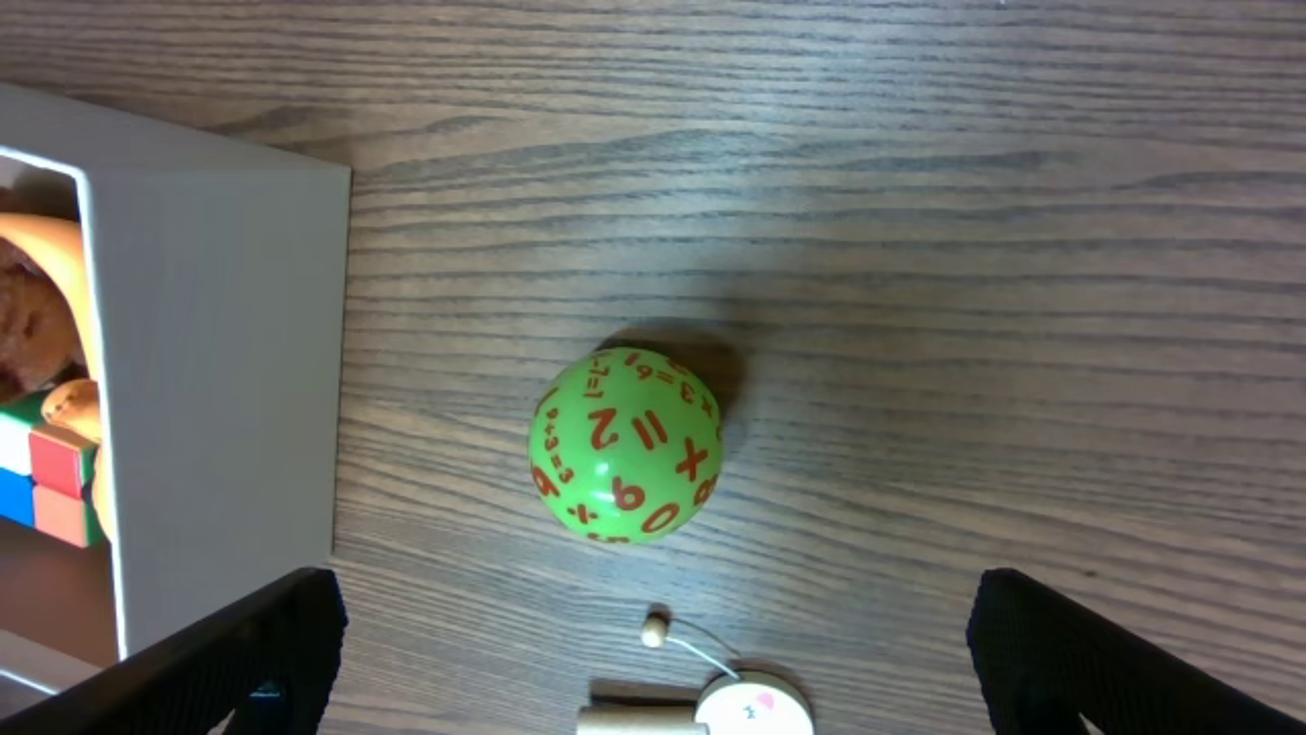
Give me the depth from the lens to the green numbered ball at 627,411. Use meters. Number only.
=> 0.198
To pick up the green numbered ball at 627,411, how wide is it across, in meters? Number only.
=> 0.061
